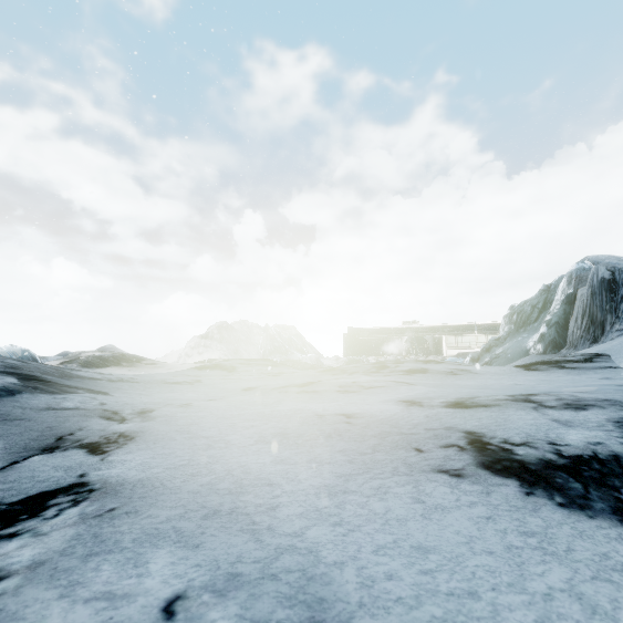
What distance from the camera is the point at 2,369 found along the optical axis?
4.19 m

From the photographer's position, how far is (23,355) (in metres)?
14.7

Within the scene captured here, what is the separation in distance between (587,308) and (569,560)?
11972 millimetres

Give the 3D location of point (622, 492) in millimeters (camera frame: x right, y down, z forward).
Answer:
(1028, 603, 1149)

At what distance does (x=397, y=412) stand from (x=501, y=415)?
0.69 m

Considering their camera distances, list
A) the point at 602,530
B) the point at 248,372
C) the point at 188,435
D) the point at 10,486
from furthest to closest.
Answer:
1. the point at 248,372
2. the point at 188,435
3. the point at 10,486
4. the point at 602,530

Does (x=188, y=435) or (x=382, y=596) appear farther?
(x=188, y=435)

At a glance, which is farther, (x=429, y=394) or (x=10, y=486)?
(x=429, y=394)

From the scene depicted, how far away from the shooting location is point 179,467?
161cm

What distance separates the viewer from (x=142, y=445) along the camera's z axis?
2011 millimetres

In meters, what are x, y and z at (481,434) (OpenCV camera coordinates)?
(0.86, 0.62, 1.76)

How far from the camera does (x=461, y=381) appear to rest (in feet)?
18.1

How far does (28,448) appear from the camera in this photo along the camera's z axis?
2067 mm

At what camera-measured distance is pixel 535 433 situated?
5.55ft

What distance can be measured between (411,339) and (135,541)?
57.1 metres

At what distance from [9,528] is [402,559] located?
3.91 feet

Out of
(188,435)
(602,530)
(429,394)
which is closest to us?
(602,530)

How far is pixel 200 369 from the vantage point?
1479 cm

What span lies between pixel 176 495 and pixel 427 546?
0.86 m

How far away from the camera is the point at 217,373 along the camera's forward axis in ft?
43.5

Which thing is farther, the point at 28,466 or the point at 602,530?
the point at 28,466

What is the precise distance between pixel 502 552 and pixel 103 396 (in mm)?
3722

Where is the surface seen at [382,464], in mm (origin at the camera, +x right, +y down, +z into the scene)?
(304, 656, 1511)
